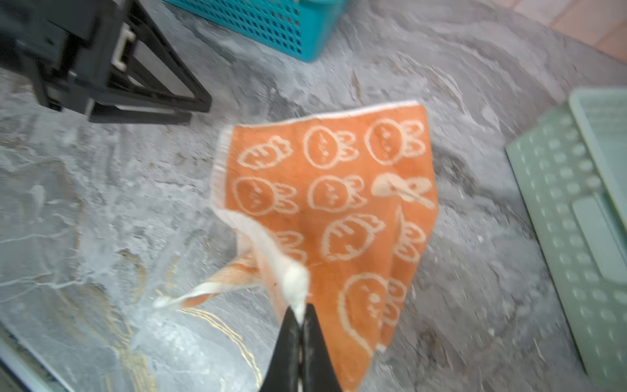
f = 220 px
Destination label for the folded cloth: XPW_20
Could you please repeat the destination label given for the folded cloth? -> XPW_20
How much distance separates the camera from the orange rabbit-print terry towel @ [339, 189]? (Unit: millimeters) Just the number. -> 245
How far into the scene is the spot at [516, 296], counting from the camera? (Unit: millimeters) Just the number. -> 225
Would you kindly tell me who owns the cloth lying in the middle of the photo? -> I'm sorry, but the photo can't show who owns the cloth.
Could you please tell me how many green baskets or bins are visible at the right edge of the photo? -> Just one
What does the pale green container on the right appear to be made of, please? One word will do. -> Plastic
